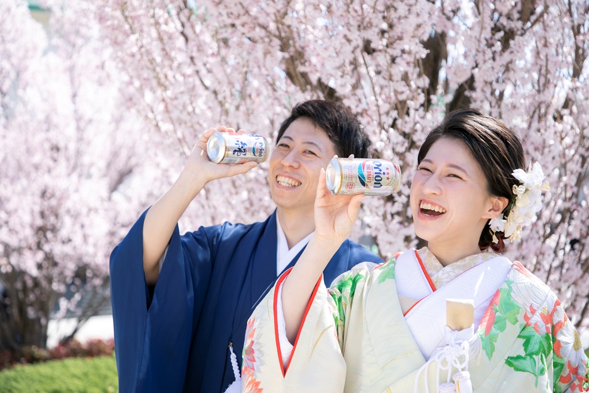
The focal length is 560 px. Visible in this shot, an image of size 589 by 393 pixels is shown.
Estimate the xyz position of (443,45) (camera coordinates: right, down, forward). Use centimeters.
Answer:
(80, -81, 299)

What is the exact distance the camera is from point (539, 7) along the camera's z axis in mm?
2830

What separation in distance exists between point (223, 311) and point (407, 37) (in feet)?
5.07

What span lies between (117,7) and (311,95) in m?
1.57

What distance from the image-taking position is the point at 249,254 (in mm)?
2330

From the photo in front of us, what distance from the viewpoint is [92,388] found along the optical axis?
195 inches

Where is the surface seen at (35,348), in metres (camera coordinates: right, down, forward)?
(-2.97, 1.74, 6.41)

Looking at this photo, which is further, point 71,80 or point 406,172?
point 71,80

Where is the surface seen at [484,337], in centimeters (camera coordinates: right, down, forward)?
(51, 38, 151)

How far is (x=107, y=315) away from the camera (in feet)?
30.5

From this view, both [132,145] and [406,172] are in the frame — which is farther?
[132,145]

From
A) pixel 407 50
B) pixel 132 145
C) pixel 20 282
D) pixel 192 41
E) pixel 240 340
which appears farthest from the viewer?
pixel 132 145

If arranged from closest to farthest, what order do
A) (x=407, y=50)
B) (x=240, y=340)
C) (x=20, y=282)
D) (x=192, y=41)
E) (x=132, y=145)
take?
(x=240, y=340) < (x=407, y=50) < (x=192, y=41) < (x=20, y=282) < (x=132, y=145)

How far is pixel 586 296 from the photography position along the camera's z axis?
3209mm

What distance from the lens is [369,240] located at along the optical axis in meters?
3.73

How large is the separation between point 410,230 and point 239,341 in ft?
3.85

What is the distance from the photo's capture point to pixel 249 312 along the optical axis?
7.14 ft

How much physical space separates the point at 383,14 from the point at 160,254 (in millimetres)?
1579

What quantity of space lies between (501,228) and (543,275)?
1.53 m

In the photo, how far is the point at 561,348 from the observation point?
5.32ft

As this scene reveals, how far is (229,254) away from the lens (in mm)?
2367

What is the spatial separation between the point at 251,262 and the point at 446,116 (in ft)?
3.18

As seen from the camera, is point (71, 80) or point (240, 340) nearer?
point (240, 340)
